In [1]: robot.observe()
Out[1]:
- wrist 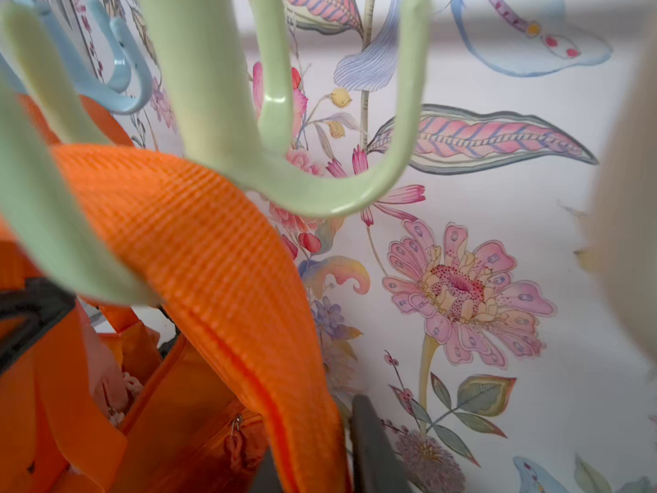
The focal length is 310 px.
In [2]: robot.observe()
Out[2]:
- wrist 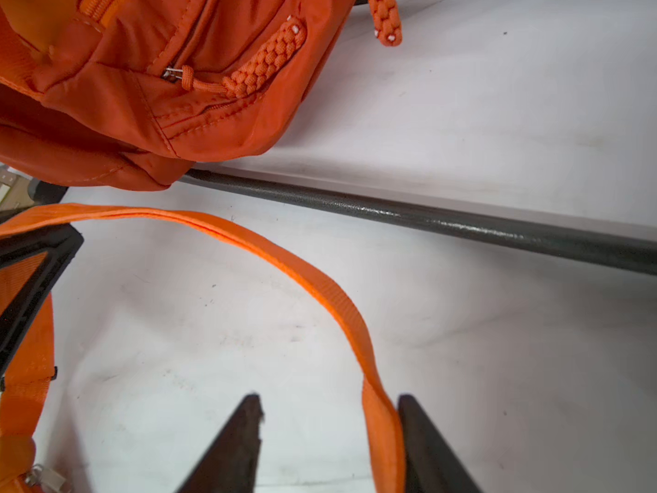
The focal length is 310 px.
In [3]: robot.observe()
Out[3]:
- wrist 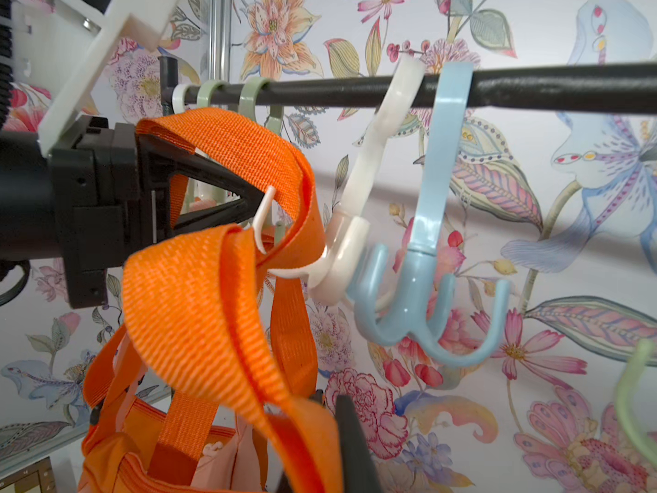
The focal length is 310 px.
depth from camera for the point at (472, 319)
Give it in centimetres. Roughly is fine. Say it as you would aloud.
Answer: thirty-eight centimetres
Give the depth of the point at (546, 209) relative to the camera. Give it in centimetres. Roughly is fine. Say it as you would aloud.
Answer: thirty-one centimetres
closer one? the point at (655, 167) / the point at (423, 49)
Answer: the point at (655, 167)
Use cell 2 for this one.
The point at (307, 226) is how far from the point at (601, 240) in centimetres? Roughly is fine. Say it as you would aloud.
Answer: sixteen centimetres
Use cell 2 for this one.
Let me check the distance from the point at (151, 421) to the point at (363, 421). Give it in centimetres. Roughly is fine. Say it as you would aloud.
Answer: fourteen centimetres
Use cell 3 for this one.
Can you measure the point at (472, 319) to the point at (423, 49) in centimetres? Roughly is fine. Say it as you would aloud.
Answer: thirty-one centimetres
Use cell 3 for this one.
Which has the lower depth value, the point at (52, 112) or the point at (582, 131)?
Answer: the point at (52, 112)
